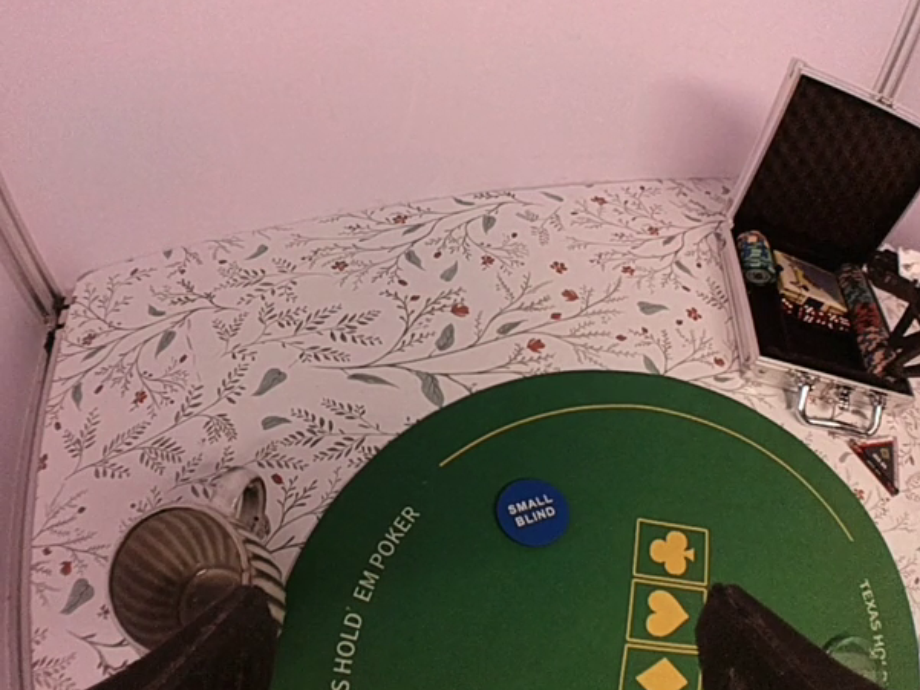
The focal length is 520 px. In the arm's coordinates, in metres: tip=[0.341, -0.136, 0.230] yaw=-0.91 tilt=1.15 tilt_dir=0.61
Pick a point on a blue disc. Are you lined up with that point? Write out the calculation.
Blue disc: pixel (531, 508)
Where the gripper would land, going straight down: (448, 689)
Offset right in the image ≈ 0.053 m
Offset up in the image ≈ 0.120 m
Image right, in the arm's axes = (cos(yaw), sin(yaw)) = (cos(-0.91), sin(-0.91)) = (0.614, -0.790)
Image up, in the arm's axes = (-sin(yaw), cos(yaw)) = (0.790, 0.614)
Move = offset right * image right + offset up * image up = 0.053 * (0.614, -0.790) + 0.120 * (0.790, 0.614) = (0.127, 0.032) m
New position = tip + move = (0.341, -0.136) + (0.127, 0.032) = (0.468, -0.104) m
Length of the move = sqrt(0.127^2 + 0.032^2) = 0.131 m
Lined up (within 0.02 m)? 0.131 >= 0.02, so no
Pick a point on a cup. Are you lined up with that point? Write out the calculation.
Cup: pixel (181, 559)
Where the gripper would land, going straight down: (448, 689)
Offset right in the image ≈ -0.164 m
Offset up in the image ≈ 0.054 m
Image right, in the arm's axes = (cos(yaw), sin(yaw)) = (cos(-0.91), sin(-0.91)) = (0.614, -0.790)
Image up, in the arm's axes = (-sin(yaw), cos(yaw)) = (0.790, 0.614)
Move = offset right * image right + offset up * image up = -0.164 * (0.614, -0.790) + 0.054 * (0.790, 0.614) = (-0.058, 0.163) m
New position = tip + move = (0.341, -0.136) + (-0.058, 0.163) = (0.283, 0.027) m
Length of the move = sqrt((-0.058)^2 + 0.163^2) = 0.173 m
Lined up (within 0.02 m)? 0.173 >= 0.02, so no
